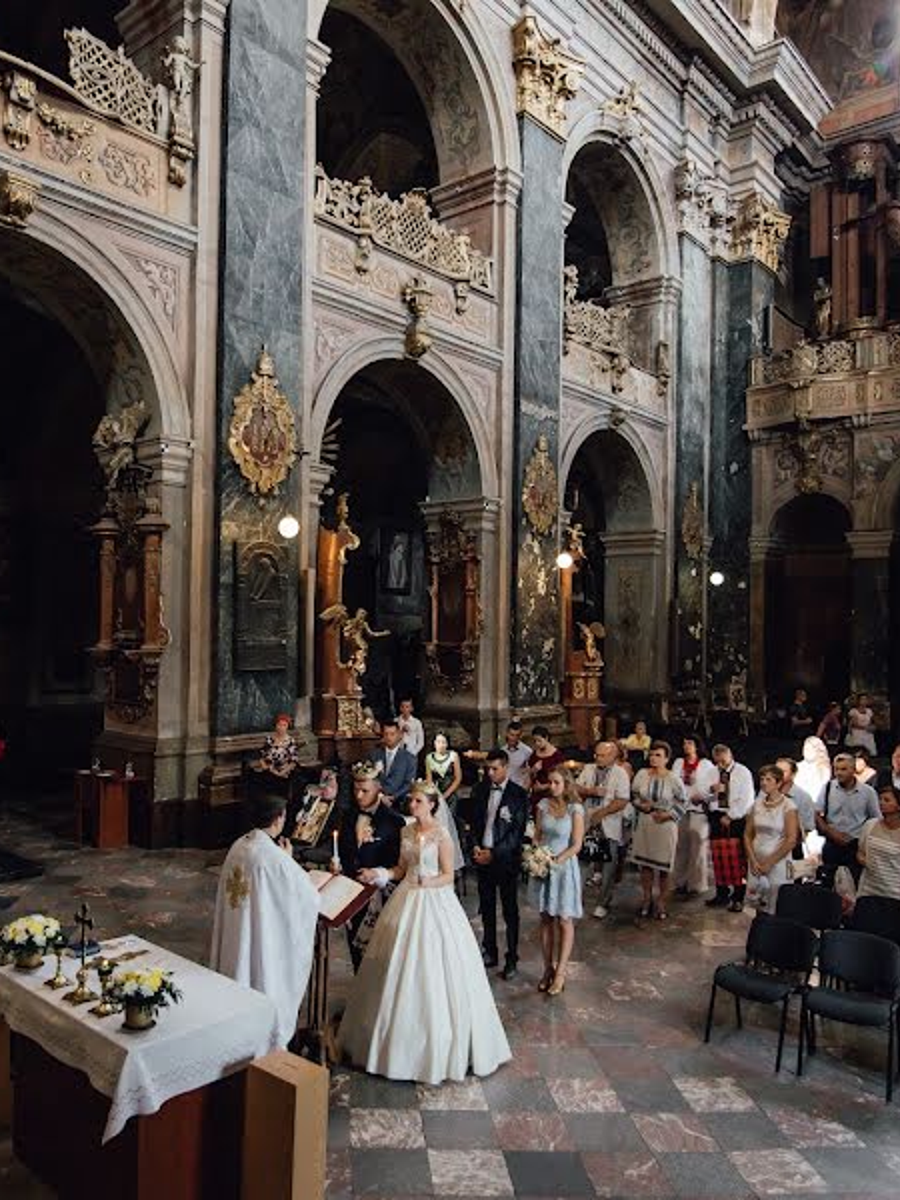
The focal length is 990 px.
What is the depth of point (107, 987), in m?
3.984
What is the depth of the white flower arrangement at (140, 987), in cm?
375.0
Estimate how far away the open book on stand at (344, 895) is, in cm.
528.1
